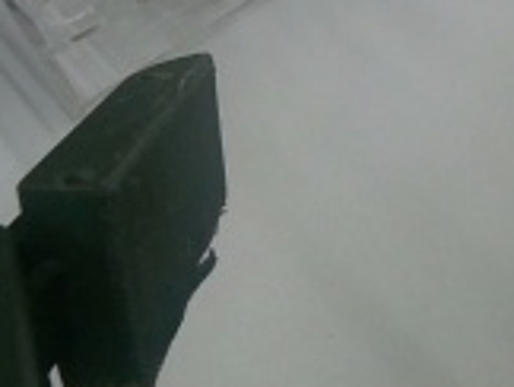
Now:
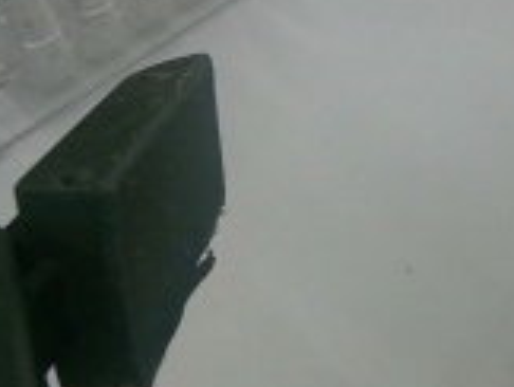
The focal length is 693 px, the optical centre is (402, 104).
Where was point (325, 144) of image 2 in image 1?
[461, 125]
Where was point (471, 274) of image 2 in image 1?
out of view
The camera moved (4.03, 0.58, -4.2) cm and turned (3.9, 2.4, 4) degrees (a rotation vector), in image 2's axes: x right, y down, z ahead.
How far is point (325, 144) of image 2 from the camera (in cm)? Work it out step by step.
In image 1: (461, 125)
Lens distortion: small
Corrected for the turn = (461, 125) rotated by (-3.9, -2.4, -4) degrees = (435, 169)
Parallax in x = 435 - 325 = 110 px
Pixels from centre = 435 - 402 = 33 px
Depth = (focal length × move right - pixels from centre × move ahead) / parallax = (693 × 4.03 - 33 × (-4.2)) / 110 = (2792.79 - (-138.6)) / 110 = 2931.39 / 110 = 26.6 cm
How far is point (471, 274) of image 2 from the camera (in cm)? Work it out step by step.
In image 1: out of view, so can't triangulate
Depth by eye ≈ 22.7 cm
